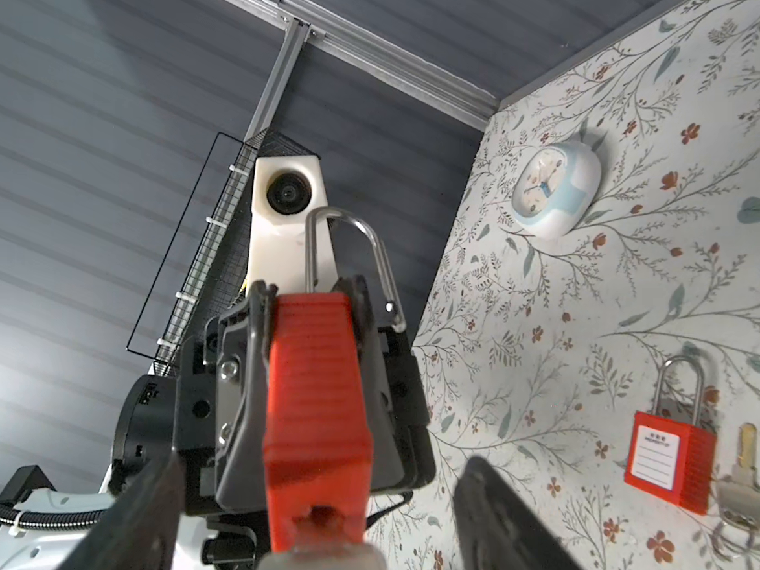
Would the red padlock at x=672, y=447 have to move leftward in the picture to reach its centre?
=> Yes.
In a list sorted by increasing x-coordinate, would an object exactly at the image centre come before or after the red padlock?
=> Before.
